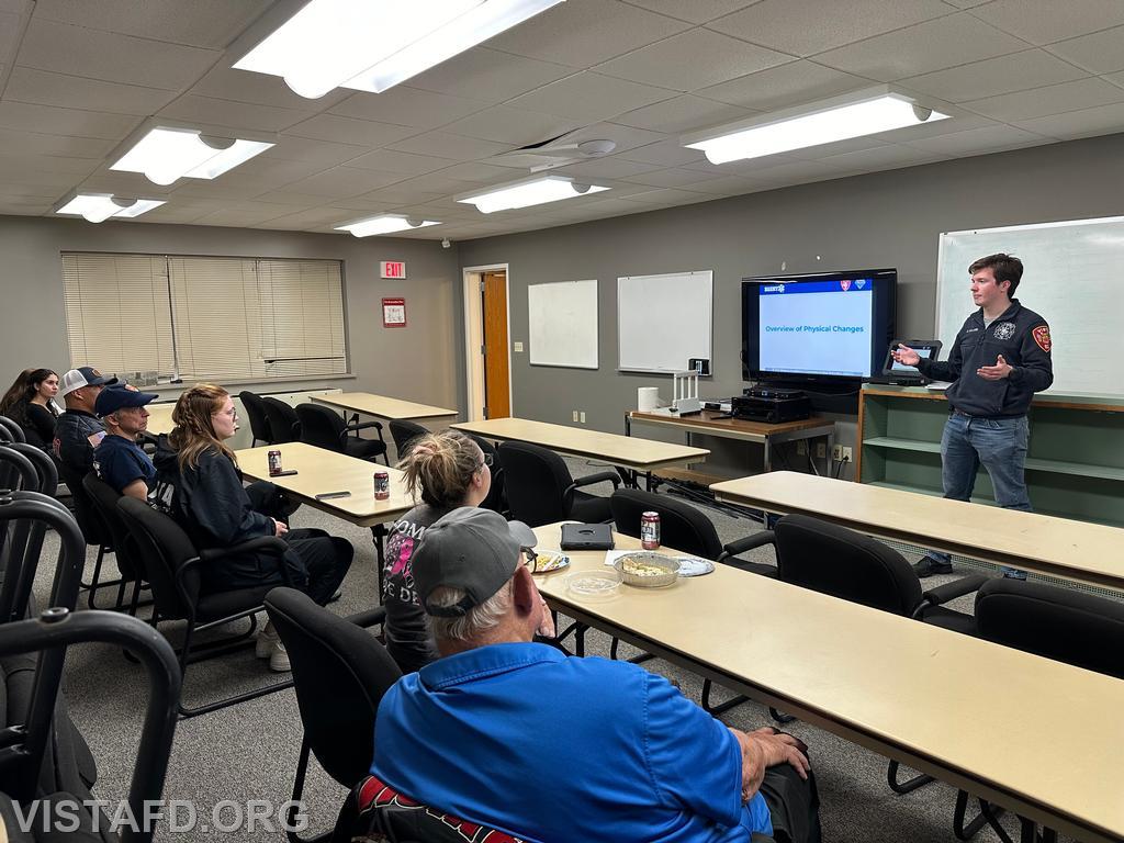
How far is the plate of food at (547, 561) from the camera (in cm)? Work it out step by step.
Endpoints: (529, 562), (569, 562)
True size ≈ 12.8 cm
Apparent size = 569 - 529 = 40 px
Focal length ≈ 750 px
Depth = focal length · true size / apparent size = 750 · 12.8 / 40 = 240.0 cm
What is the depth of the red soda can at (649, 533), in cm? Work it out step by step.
Endpoints: (650, 511), (650, 550)
True size ≈ 13.1 cm
Apparent size = 550 - 511 = 39 px
Depth = focal length · true size / apparent size = 750 · 13.1 / 39 = 251.9 cm
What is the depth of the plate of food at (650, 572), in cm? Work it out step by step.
Endpoints: (615, 568), (679, 568)
True size ≈ 18.9 cm
Apparent size = 679 - 615 = 64 px
Depth = focal length · true size / apparent size = 750 · 18.9 / 64 = 221.5 cm
